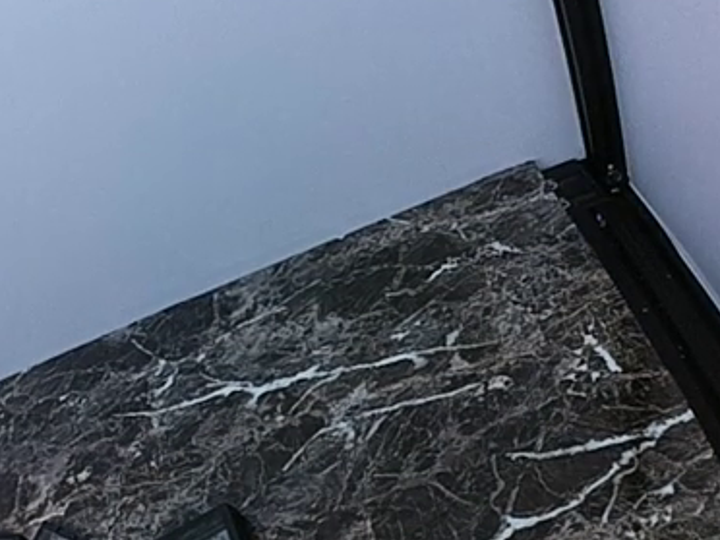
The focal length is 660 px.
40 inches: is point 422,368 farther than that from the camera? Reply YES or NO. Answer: NO
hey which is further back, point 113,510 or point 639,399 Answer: point 113,510
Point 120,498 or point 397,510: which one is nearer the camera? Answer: point 397,510
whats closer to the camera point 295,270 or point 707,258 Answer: point 707,258
